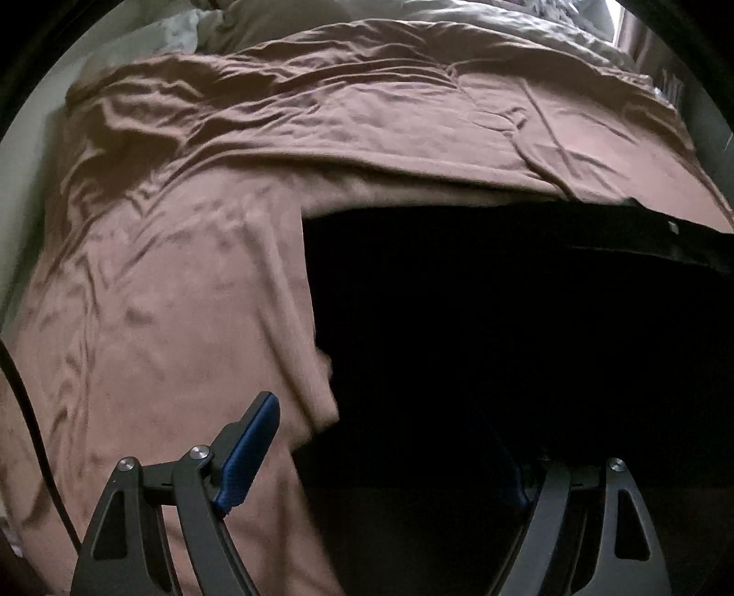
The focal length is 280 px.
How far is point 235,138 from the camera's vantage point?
24.7 centimetres

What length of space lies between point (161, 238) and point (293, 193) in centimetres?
12.8

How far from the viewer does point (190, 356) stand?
141mm

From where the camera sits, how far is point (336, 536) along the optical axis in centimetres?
9.7

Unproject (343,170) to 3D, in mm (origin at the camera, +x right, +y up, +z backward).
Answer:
(-19, 116, -201)

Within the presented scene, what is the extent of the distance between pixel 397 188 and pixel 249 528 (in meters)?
0.227

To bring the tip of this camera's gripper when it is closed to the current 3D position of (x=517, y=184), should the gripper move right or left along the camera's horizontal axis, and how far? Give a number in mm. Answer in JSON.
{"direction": "right", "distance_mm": 117}

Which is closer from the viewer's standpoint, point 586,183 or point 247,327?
point 247,327

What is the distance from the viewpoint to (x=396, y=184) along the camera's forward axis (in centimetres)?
19.0

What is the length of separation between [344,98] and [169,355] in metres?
0.338

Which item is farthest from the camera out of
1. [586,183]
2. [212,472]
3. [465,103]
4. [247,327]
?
[465,103]

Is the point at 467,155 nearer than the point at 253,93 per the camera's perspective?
Yes

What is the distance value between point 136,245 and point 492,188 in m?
0.318

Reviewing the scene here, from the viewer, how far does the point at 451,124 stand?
0.762 ft

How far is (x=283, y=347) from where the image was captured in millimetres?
140

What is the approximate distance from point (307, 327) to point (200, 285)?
0.289 ft

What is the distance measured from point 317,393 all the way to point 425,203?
0.457ft

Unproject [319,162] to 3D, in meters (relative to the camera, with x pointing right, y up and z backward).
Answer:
(-0.040, 0.129, -0.207)

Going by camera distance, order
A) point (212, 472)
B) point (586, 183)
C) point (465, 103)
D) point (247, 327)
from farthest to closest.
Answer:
point (465, 103) > point (586, 183) > point (247, 327) > point (212, 472)

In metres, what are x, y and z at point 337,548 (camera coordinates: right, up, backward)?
(-0.014, -0.103, -0.094)

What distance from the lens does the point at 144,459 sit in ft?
0.368

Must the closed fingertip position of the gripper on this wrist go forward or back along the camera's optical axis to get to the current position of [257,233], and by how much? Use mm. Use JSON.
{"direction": "forward", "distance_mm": 49}

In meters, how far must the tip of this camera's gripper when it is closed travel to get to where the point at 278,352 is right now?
0.050

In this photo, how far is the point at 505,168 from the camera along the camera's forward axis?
0.640 ft

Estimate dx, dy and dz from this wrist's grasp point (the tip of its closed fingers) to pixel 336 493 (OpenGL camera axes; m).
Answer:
(-0.014, -0.043, 0.023)

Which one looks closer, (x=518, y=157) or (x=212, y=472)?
(x=212, y=472)

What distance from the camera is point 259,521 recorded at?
10.0 cm
